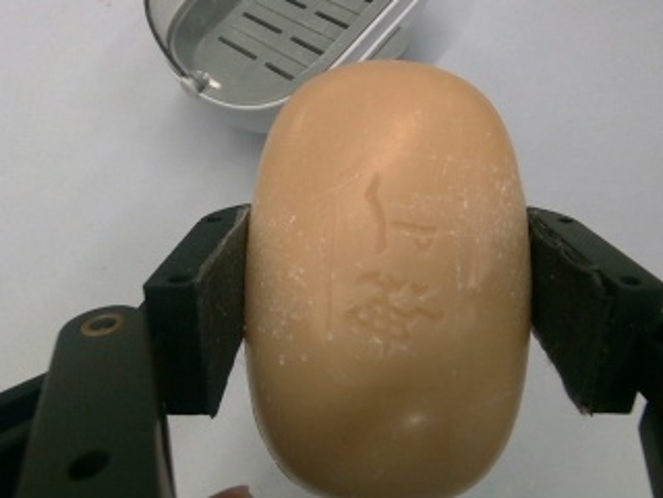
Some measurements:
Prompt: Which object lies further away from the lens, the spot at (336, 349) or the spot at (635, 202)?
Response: the spot at (635, 202)

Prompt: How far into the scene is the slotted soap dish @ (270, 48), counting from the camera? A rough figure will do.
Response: about 19 centimeters

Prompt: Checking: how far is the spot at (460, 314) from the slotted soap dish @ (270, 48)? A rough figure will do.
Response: about 16 centimeters

